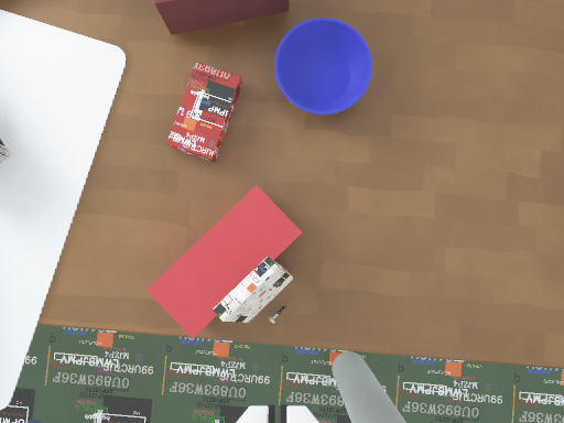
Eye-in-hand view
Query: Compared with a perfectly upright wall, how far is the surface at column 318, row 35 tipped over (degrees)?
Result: 36 degrees
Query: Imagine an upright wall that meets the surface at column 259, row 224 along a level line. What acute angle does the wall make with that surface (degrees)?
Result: 90 degrees
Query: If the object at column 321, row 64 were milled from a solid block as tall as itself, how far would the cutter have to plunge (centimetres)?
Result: 2.4 cm
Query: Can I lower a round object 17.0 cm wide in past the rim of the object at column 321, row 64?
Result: no
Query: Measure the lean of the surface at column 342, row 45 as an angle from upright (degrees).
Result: 39 degrees
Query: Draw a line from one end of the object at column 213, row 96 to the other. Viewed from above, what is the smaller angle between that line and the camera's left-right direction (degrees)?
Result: 71 degrees
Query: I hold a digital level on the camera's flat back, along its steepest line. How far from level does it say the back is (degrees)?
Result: 3 degrees
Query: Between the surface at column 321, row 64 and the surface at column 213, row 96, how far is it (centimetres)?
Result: 10.3 cm
